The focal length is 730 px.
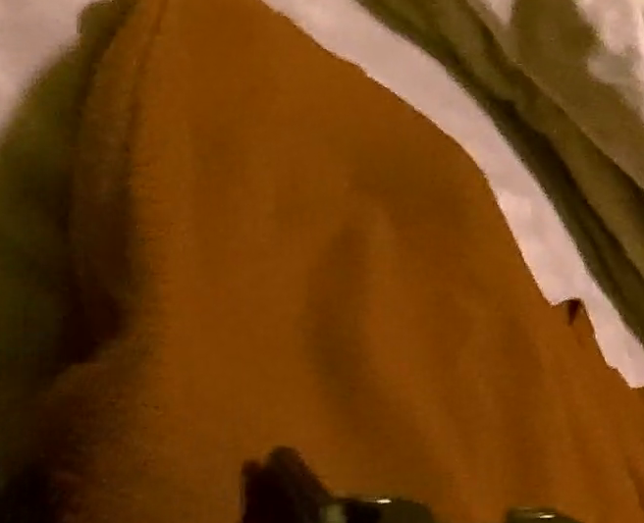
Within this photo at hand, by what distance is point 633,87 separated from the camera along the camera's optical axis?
1.607ft

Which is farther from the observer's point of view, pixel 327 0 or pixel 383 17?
pixel 383 17

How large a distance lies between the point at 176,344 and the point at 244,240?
62 mm

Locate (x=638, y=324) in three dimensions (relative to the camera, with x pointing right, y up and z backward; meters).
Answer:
(0.287, -0.052, -0.618)

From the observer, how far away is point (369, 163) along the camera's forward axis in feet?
0.83

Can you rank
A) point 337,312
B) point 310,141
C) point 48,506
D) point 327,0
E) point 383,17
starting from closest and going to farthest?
point 48,506 → point 337,312 → point 310,141 → point 327,0 → point 383,17

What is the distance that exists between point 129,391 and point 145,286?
0.02 metres

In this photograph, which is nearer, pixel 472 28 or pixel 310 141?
pixel 310 141

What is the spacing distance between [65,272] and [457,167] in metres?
0.16

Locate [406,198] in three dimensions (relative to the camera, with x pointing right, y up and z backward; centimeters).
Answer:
(3.0, 2.2, -25.9)

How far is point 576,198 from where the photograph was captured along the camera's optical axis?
586 mm

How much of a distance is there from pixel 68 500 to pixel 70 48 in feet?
0.52

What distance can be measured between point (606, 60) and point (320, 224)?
357 millimetres

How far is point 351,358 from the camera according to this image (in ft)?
0.65

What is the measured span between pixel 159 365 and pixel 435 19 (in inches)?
16.98

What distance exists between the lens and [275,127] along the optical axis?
220 millimetres

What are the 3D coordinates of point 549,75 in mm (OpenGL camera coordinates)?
(168, 133, -505)

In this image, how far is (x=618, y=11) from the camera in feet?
1.56

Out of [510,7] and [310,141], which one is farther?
[510,7]

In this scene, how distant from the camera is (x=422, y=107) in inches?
17.11

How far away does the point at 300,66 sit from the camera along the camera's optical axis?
0.24 metres

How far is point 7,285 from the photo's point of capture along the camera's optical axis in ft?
0.54

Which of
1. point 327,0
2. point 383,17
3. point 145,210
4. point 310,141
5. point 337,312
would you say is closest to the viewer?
point 145,210
